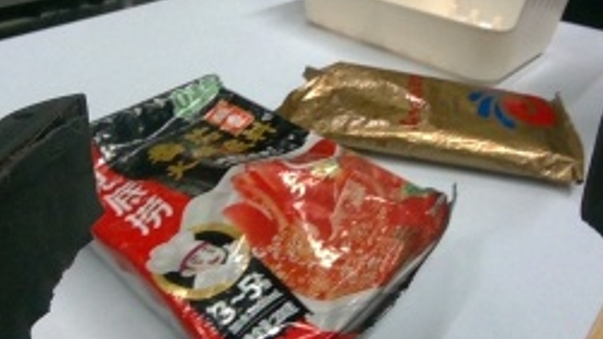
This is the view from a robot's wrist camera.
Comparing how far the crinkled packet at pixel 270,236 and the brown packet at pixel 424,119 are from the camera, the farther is the brown packet.
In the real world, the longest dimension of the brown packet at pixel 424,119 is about 18.6 cm.
